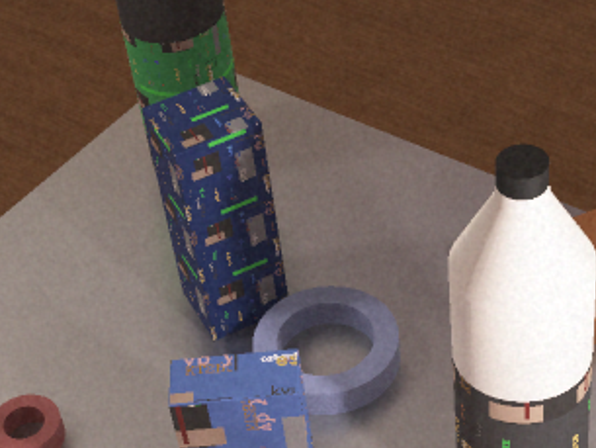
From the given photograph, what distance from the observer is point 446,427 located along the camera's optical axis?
3.648 ft

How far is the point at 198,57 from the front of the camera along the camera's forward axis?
1.252 metres

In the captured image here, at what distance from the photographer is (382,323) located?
116.2 cm

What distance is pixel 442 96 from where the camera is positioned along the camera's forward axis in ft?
9.319

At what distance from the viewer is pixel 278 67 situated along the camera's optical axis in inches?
116.57

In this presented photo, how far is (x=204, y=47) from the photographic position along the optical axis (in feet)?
4.102

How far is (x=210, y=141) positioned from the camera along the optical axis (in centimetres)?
107.5

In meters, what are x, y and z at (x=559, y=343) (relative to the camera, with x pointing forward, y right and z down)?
(0.892, 0.155, 0.071)

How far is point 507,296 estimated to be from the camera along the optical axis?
870 mm

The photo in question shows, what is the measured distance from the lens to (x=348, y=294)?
118.9cm
